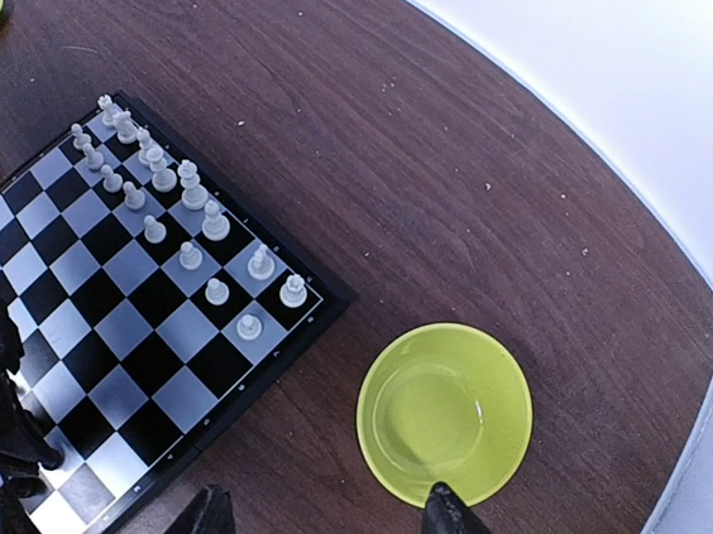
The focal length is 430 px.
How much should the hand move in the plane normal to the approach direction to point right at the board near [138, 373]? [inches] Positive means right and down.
-4.7, 2.9
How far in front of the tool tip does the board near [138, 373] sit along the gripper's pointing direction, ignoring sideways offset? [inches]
5.8
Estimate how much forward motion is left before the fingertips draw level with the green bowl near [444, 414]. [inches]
5.9
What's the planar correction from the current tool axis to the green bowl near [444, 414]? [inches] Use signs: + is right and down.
3.2, 4.3
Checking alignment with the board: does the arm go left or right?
left
